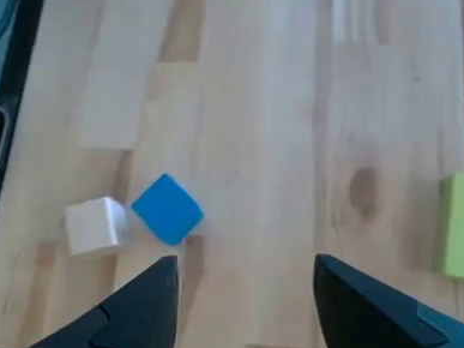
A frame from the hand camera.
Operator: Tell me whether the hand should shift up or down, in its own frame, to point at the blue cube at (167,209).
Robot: down
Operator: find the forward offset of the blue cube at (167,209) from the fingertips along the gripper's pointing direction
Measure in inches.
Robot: 4.7in
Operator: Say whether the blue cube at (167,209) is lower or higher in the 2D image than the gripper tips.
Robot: higher
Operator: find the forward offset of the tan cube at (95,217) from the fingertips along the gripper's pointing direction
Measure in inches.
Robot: 4.7in
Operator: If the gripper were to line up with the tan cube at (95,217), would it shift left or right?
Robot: left
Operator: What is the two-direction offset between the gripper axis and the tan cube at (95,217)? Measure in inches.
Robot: 3.2in left, then 1.3in down
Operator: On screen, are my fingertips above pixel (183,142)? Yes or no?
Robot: no
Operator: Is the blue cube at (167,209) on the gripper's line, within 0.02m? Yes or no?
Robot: no
